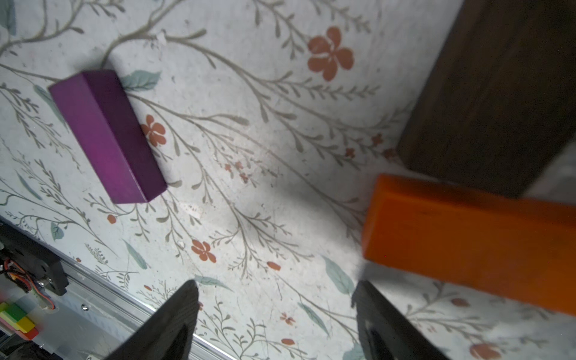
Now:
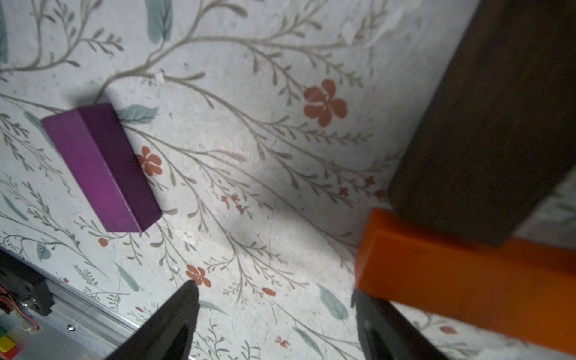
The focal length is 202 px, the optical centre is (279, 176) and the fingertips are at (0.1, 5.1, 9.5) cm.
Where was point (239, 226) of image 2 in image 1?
[243, 197]
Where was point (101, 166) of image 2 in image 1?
[106, 134]
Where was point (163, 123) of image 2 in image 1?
[166, 88]
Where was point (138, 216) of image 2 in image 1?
[143, 185]
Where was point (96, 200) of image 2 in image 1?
[102, 171]
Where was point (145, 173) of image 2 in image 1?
[150, 144]
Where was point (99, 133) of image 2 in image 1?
[103, 99]
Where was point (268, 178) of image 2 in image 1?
[271, 142]
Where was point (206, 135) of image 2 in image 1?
[209, 99]
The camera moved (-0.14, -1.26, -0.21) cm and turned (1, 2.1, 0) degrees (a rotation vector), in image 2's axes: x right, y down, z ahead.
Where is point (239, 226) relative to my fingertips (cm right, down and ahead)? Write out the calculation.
Match in image 1: (243, 197)
Lens distortion: small
Without the rotation = (243, 197) rotated by (-1, -2.1, 0) degrees = (235, 201)
Disparity in y = 201 - 226 = -25 px
Pixels from centre = 201 - 176 = 25 px
Depth = (focal length * move down - pixels from centre * move ahead) / disparity = (202 * (-1.26) - 25 * (-0.21)) / (-25) = (-254.52 - (-5.25)) / (-25) = -249.27 / (-25) = 10.0 cm
Right of the camera ~ -2.0 cm
Down from the camera ~ 2.3 cm
Offset = (right, down, depth) - fingertips = (-2.0, 2.3, 10.0) - (0.1, 5.1, 9.5) = (-2.1, -2.8, 0.5) cm
Between the fingers? no
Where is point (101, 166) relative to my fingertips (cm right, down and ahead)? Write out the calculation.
Match in image 1: (106, 134)
Lens distortion: small
Without the rotation = (106, 134) rotated by (-1, -2.1, 0) degrees = (93, 136)
Disparity in y = 136 - 166 = -30 px
Pixels from centre = 136 - 176 = -40 px
Depth = (focal length * move down - pixels from centre * move ahead) / disparity = (202 * (-1.26) - (-40) * (-0.21)) / (-30) = (-254.52 - 8.4) / (-30) = -262.92 / (-30) = 8.8 cm
Right of the camera = (x - centre x) * depth / focal length = (101 - 279) * 8.8 / 202 = -7.8 cm
Down from the camera = (y - centre y) * depth / focal length = (166 - 176) * 8.8 / 202 = -0.4 cm
Offset = (right, down, depth) - fingertips = (-7.8, -0.4, 8.8) - (0.1, 5.1, 9.5) = (-7.9, -5.5, -0.7) cm
Between the fingers? no
